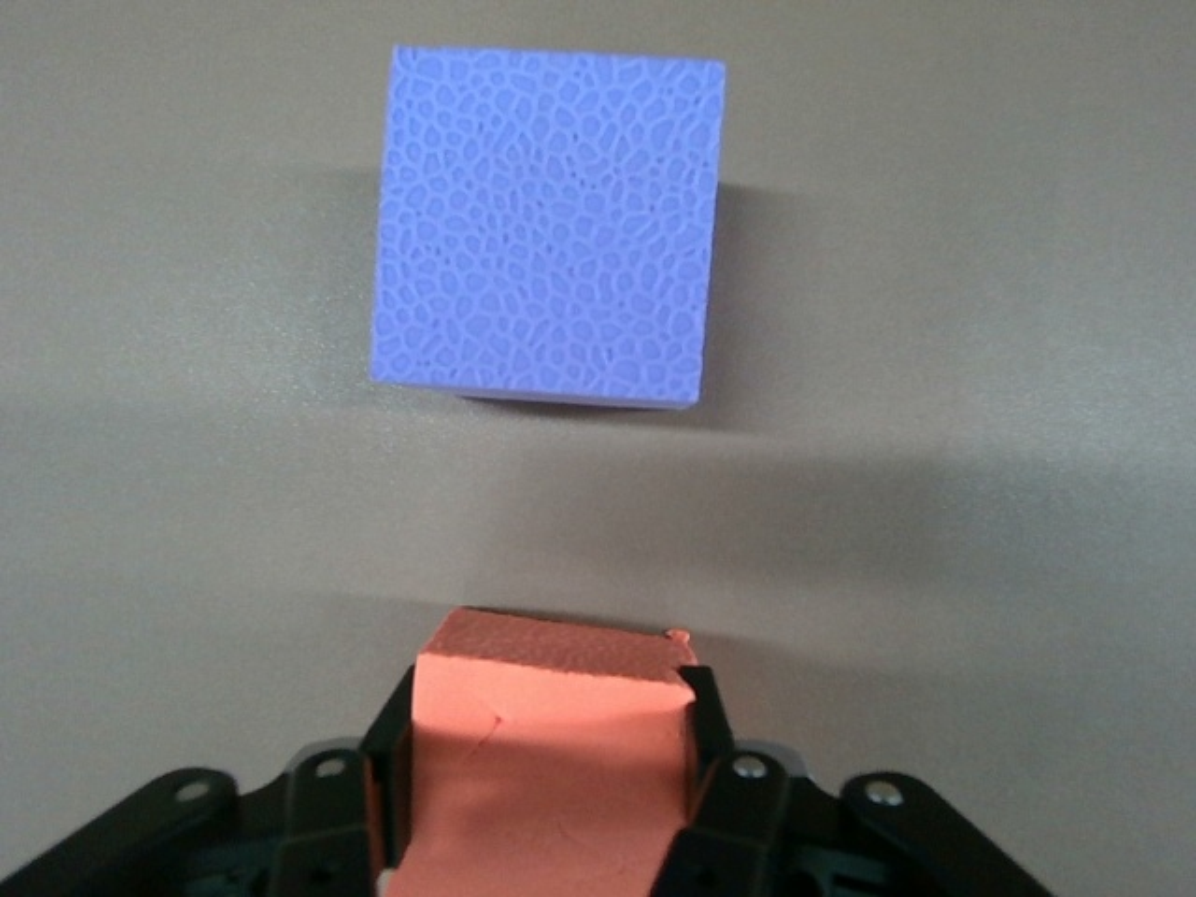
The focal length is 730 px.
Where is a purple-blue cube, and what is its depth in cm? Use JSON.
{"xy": [548, 223], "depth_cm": 12.4}
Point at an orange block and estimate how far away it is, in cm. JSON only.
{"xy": [541, 748], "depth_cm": 13.4}
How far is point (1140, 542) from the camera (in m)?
0.182
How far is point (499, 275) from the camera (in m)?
0.124
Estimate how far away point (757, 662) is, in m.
0.186
